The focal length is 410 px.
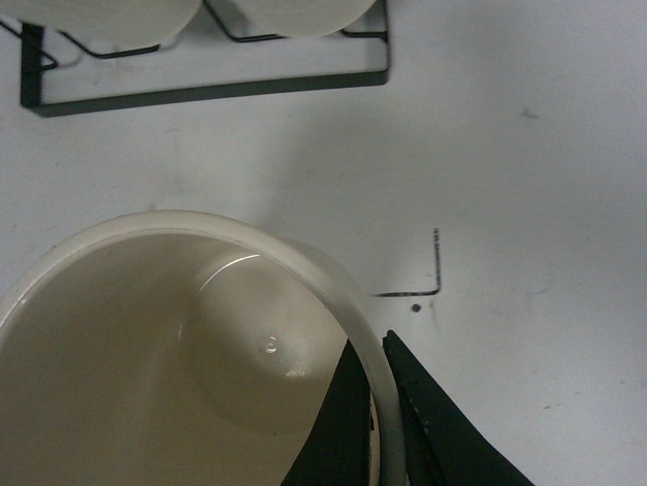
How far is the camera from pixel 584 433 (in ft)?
0.664

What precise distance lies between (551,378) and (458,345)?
1.90 inches

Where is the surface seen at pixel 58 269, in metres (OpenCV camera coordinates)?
(-0.054, 0.006, 0.083)

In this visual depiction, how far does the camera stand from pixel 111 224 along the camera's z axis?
0.264 feet

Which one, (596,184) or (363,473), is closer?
(363,473)

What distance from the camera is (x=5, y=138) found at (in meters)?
0.263

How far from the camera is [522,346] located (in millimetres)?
210

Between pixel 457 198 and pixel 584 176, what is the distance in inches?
2.62

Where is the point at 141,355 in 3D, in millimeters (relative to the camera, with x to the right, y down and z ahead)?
(-63, 39, 141)

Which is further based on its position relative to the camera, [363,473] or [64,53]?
[64,53]

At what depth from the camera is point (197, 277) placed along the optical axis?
15.6 cm

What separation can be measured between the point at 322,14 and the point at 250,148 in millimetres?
91

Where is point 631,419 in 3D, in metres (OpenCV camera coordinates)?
(0.152, 0.087, 0.201)

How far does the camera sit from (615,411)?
0.662 ft

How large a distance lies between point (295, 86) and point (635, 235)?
7.83 inches

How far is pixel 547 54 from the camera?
22.5cm

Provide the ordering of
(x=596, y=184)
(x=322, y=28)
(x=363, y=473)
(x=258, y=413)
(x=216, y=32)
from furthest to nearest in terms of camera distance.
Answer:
(x=216, y=32)
(x=596, y=184)
(x=322, y=28)
(x=258, y=413)
(x=363, y=473)

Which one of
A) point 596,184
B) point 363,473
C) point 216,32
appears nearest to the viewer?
point 363,473

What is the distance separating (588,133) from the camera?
218 millimetres

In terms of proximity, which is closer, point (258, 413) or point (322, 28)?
point (258, 413)

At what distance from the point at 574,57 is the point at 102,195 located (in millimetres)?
282

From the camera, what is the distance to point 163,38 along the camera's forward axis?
7.32 inches

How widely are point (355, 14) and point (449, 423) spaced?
0.168 metres
